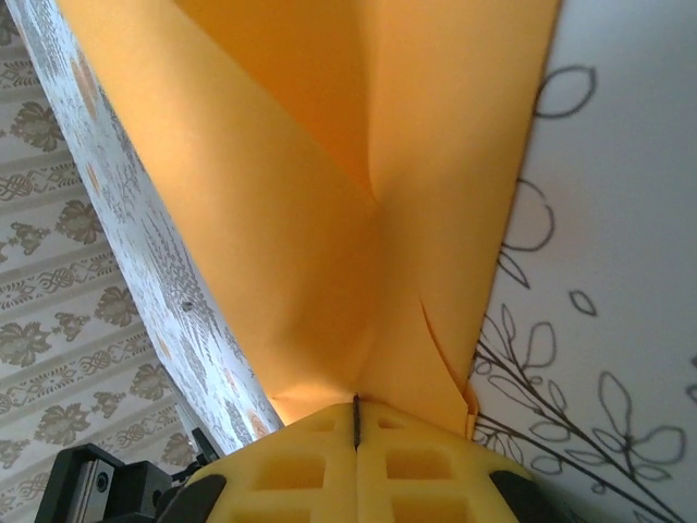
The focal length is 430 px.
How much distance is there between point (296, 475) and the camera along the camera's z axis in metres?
0.071

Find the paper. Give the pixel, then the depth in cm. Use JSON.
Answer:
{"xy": [328, 163], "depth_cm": 6.8}

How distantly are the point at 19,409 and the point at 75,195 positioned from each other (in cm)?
32.2

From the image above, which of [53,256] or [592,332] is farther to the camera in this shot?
[53,256]

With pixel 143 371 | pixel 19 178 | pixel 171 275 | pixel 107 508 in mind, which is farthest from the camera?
pixel 143 371

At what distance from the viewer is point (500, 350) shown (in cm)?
5.8

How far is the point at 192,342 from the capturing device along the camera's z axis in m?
0.299

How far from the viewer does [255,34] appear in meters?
0.064

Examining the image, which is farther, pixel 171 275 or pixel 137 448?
pixel 137 448

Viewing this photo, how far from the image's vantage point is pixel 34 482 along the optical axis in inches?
25.00

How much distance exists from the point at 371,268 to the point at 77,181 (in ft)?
2.291

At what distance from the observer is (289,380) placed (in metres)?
0.100

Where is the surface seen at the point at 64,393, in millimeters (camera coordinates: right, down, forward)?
(-440, 203, 644)

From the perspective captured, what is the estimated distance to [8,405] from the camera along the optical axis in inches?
23.88

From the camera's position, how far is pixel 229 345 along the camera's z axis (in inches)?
7.84

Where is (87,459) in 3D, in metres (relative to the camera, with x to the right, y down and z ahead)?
(-0.087, 0.065, 0.139)

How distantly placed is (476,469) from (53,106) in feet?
2.047
